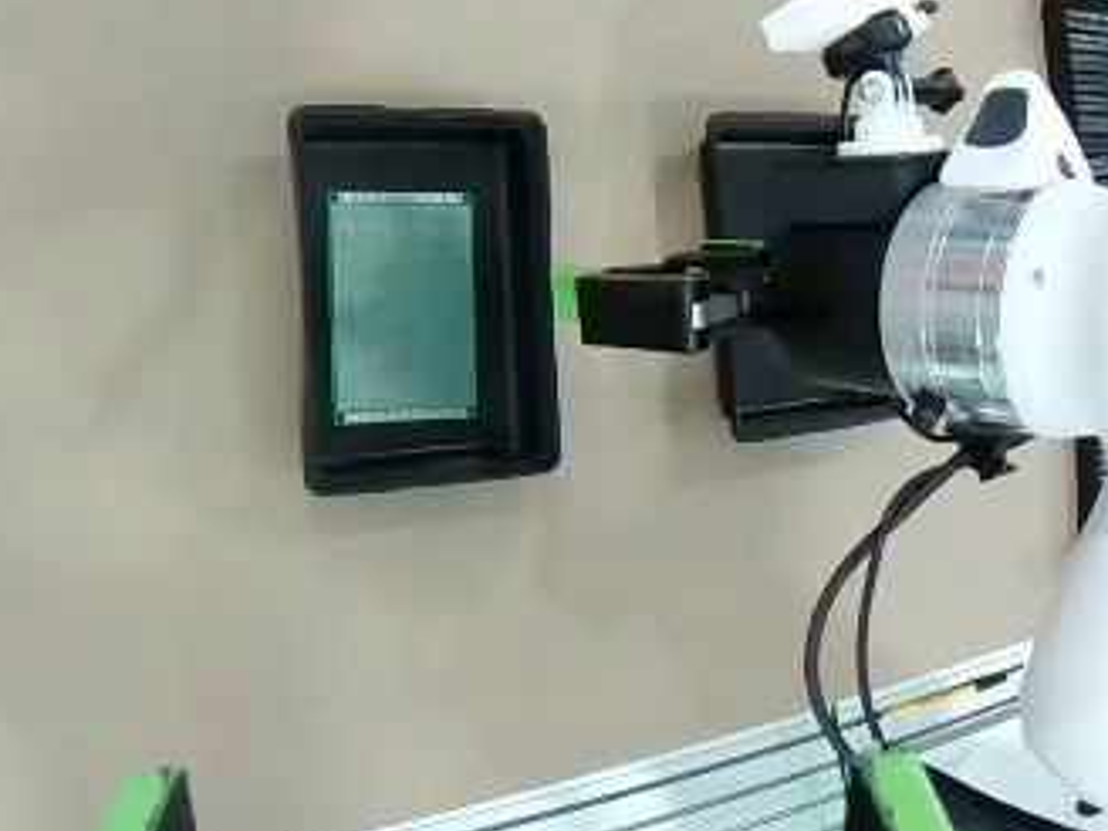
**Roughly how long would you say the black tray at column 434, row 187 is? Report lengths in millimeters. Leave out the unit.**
191

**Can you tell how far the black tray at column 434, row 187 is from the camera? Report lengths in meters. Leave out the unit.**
0.633

